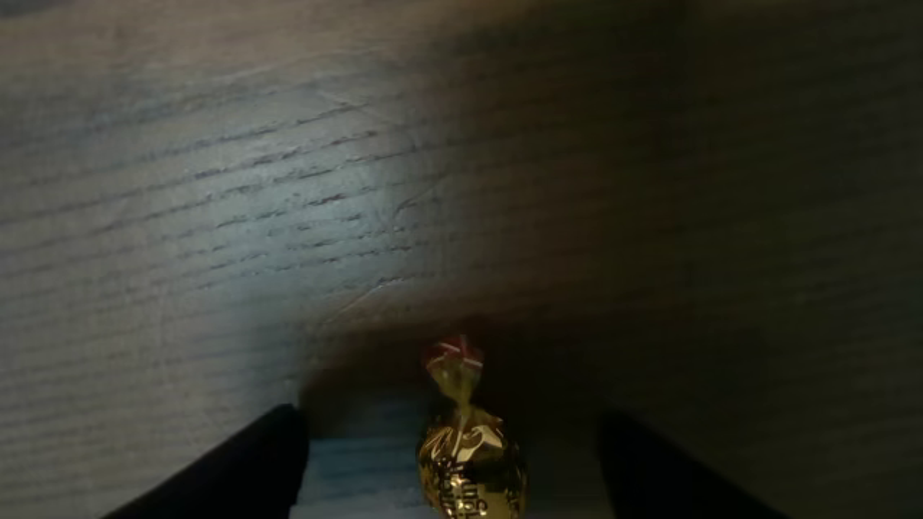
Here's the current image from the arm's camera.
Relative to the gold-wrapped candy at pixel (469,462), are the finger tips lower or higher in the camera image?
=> Higher.
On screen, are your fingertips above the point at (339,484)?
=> Yes.
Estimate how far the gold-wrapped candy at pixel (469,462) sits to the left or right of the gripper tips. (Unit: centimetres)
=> Right by 0.2 cm.
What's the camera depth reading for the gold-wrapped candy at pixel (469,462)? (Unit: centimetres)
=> 8.6 cm.
